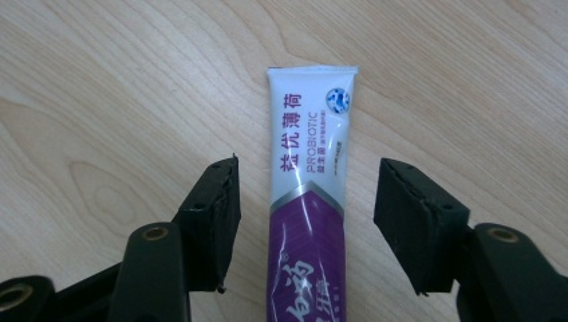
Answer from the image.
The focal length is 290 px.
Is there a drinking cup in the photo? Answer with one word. No
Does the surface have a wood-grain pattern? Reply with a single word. Yes
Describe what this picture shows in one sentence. A purple-and-white tube with Chinese writing lies on a light wood-grain surface between two black gripper fingers.
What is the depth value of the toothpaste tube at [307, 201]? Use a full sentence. Seen from the camera, the toothpaste tube at [307, 201] lies at a depth of 12.6 centimeters.
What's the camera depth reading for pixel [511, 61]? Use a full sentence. The camera depth at pixel [511, 61] is 16.1 centimeters.
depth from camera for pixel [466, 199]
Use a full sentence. The camera sees pixel [466, 199] at a depth of 14.9 centimeters.
